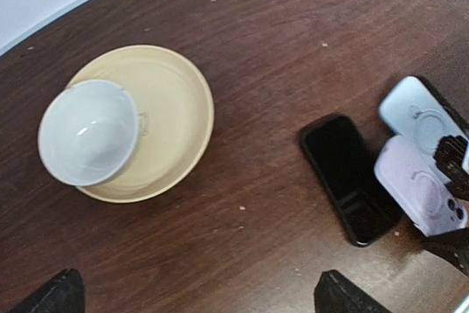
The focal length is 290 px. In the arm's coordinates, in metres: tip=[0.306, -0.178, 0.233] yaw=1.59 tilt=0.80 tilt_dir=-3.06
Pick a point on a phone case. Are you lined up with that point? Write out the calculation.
Phone case: pixel (402, 169)
Going straight down, the gripper lands at: (214, 261)
Error right in the image: about 0.215 m
Error up in the image: about 0.085 m
Image right, in the arm's axes = (cos(yaw), sin(yaw)) = (cos(1.59), sin(1.59)) = (-0.019, 1.000)
Image up, in the arm's axes = (-sin(yaw), cos(yaw)) = (-1.000, -0.019)
Move = error right * image right + error up * image up = 0.215 * (-0.019, 1.000) + 0.085 * (-1.000, -0.019) = (-0.089, 0.213) m
Goal = tip + move = (0.306, -0.178) + (-0.089, 0.213) = (0.217, 0.035) m
Distance to move = sqrt((-0.089)^2 + 0.213^2) = 0.231 m
Lined up (within 0.02 m)? 0.231 >= 0.02, so no
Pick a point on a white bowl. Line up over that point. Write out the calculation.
White bowl: pixel (89, 125)
Going straight down, the gripper lands at: (214, 261)
Error right in the image: about -0.148 m
Error up in the image: about 0.153 m
Image right, in the arm's axes = (cos(yaw), sin(yaw)) = (cos(1.59), sin(1.59)) = (-0.019, 1.000)
Image up, in the arm's axes = (-sin(yaw), cos(yaw)) = (-1.000, -0.019)
Move = error right * image right + error up * image up = -0.148 * (-0.019, 1.000) + 0.153 * (-1.000, -0.019) = (-0.150, -0.151) m
Goal = tip + move = (0.306, -0.178) + (-0.150, -0.151) = (0.156, -0.329) m
Distance to move = sqrt((-0.150)^2 + (-0.151)^2) = 0.213 m
Lined up before moving (within 0.02 m)? 0.213 >= 0.02, so no
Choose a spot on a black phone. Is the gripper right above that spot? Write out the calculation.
Black phone: pixel (335, 150)
Going straight down, the gripper lands at: (214, 261)
Error right in the image: about 0.143 m
Error up in the image: about 0.118 m
Image right, in the arm's axes = (cos(yaw), sin(yaw)) = (cos(1.59), sin(1.59)) = (-0.019, 1.000)
Image up, in the arm's axes = (-sin(yaw), cos(yaw)) = (-1.000, -0.019)
Move = error right * image right + error up * image up = 0.143 * (-0.019, 1.000) + 0.118 * (-1.000, -0.019) = (-0.121, 0.141) m
Goal = tip + move = (0.306, -0.178) + (-0.121, 0.141) = (0.185, -0.037) m
Distance to move = sqrt((-0.121)^2 + 0.141^2) = 0.186 m
Lined up (within 0.02 m)? 0.186 >= 0.02, so no
